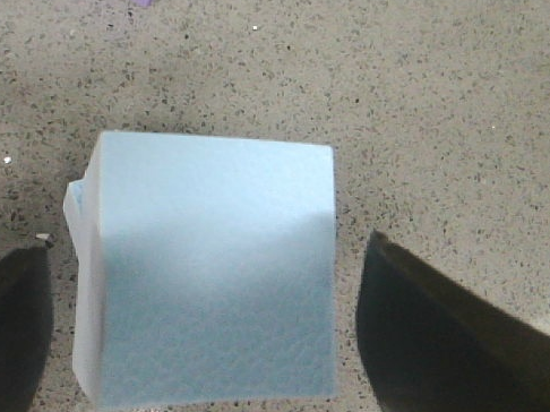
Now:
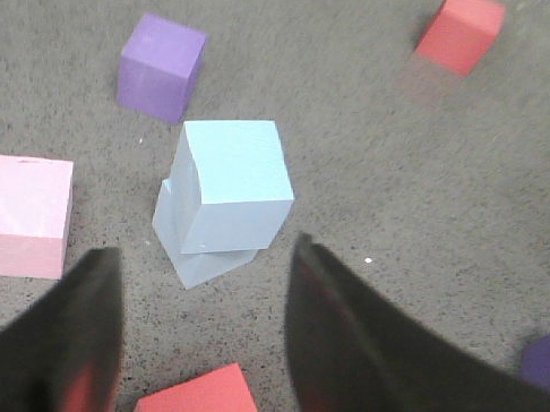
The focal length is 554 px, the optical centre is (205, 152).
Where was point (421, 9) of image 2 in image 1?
out of view
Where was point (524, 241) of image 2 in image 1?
out of view
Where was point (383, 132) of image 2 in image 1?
[495, 67]
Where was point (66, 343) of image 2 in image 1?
on the gripper
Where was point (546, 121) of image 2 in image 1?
out of view
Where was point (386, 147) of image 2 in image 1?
[494, 97]
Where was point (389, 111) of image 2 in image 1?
[515, 27]
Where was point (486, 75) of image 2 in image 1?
out of view
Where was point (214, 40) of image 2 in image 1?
out of view
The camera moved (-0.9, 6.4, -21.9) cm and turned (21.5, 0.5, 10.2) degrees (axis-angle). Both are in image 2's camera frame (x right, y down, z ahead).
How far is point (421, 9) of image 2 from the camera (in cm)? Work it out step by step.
In image 1: out of view, so can't triangulate
Estimated depth ≈ 69.3 cm
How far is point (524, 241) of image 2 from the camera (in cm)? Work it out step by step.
In image 1: out of view, so can't triangulate
Estimated depth ≈ 49.7 cm
